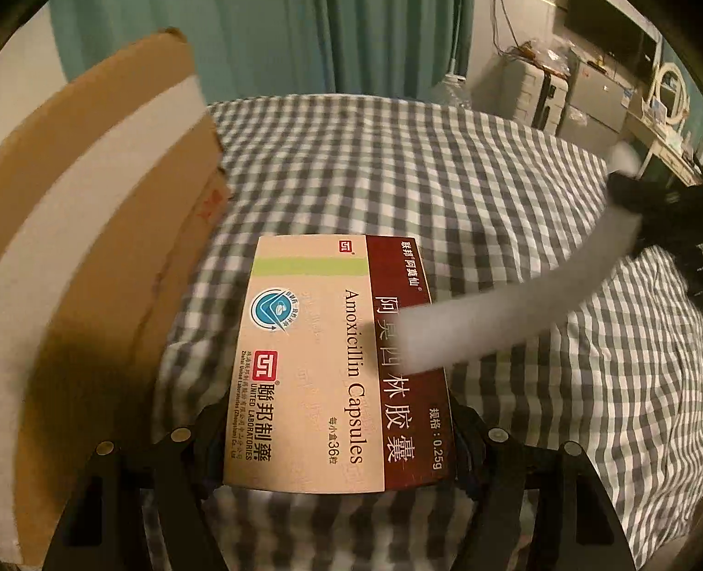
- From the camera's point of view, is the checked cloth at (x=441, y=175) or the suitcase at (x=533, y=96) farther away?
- the suitcase
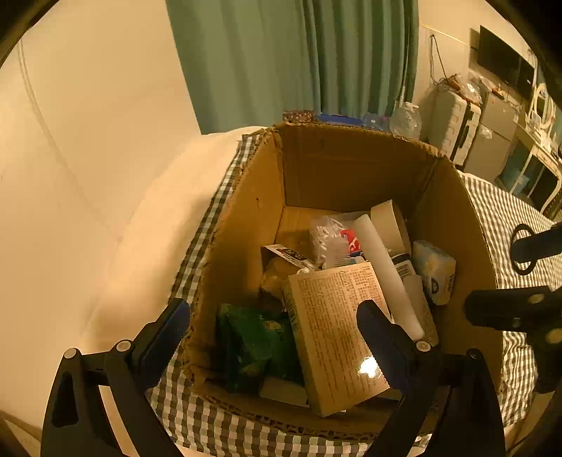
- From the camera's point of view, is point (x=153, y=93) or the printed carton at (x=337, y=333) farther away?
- point (x=153, y=93)
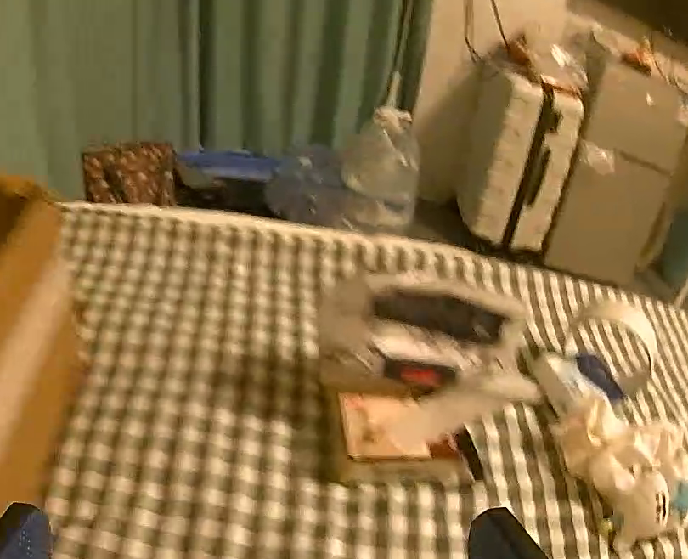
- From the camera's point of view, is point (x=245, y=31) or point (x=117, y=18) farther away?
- point (x=245, y=31)
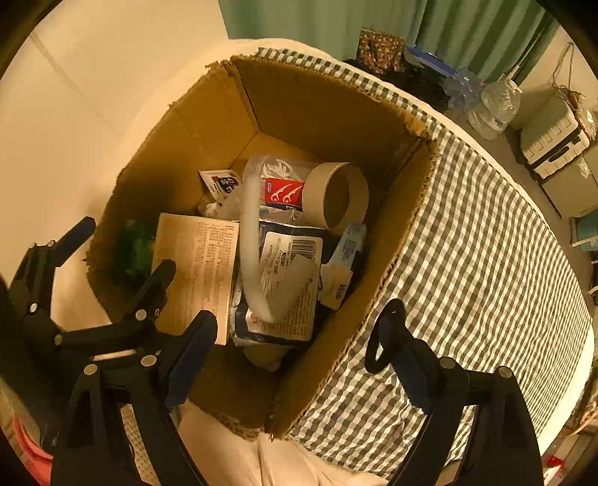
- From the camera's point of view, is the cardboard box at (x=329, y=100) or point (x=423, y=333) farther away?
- point (x=423, y=333)
